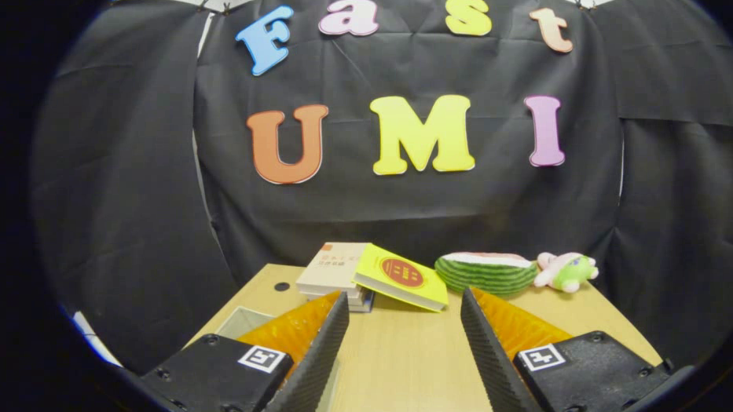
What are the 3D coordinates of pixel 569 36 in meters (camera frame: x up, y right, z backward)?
(0.781, 0.777, -0.510)

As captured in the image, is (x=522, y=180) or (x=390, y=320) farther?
(x=522, y=180)

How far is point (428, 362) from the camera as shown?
438 mm

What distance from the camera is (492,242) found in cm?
84.0

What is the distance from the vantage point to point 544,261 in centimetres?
65.6

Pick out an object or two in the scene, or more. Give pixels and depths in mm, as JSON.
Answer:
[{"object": "pale box", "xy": [243, 321], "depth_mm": 429}]

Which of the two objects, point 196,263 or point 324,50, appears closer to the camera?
point 324,50

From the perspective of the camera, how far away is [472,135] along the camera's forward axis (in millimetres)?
750

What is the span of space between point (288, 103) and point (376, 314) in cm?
84.6

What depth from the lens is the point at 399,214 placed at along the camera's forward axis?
2.845ft

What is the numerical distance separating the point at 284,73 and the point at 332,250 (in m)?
0.756

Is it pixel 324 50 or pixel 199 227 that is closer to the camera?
pixel 324 50

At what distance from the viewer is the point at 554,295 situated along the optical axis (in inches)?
20.88

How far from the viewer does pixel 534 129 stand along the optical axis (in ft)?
2.273

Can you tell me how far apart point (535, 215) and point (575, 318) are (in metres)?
0.490

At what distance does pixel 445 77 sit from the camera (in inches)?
27.82

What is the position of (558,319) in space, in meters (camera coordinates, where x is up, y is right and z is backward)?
(-0.348, 0.465, -0.433)

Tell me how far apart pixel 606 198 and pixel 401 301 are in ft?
3.128
